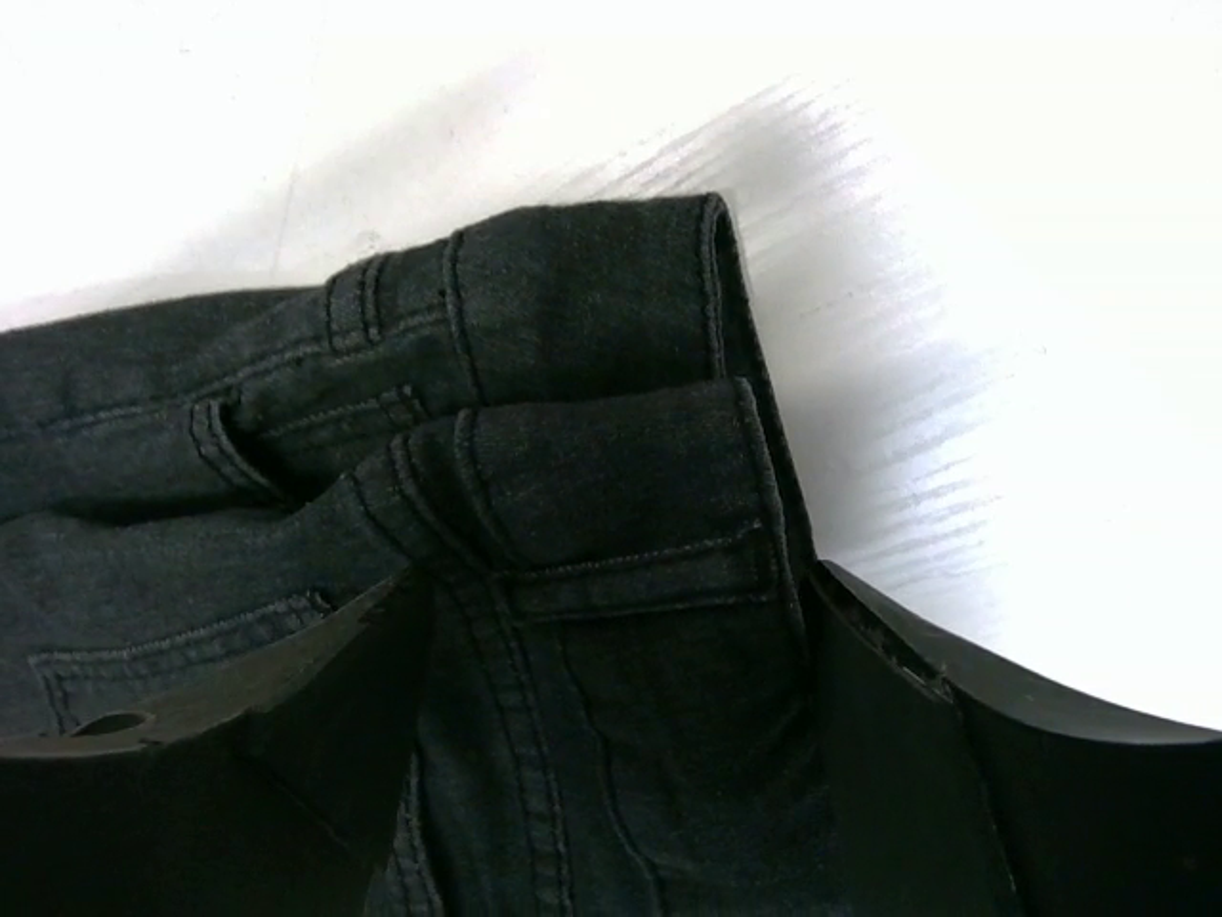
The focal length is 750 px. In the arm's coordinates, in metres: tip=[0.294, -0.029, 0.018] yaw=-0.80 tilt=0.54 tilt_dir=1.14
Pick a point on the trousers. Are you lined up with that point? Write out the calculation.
Trousers: at (520, 409)
Going straight down, the gripper lands at: (612, 578)
Offset right in the image ≈ -0.011 m
Offset up in the image ≈ 0.039 m
Image right, in the arm's axes = (cos(yaw), sin(yaw)) = (cos(-0.80), sin(-0.80)) = (0.697, -0.717)
Image up, in the arm's axes = (-sin(yaw), cos(yaw)) = (0.717, 0.697)
Move = offset right · image right + offset up · image up = -0.011 · (0.697, -0.717) + 0.039 · (0.717, 0.697) = (0.020, 0.035) m
Target = tip + move = (0.294, -0.029) + (0.020, 0.035) = (0.314, 0.006) m
Length of the move = √(0.020² + 0.035²) = 0.040 m
Lined up (within 0.02 m)? 0.040 ≥ 0.02, so no
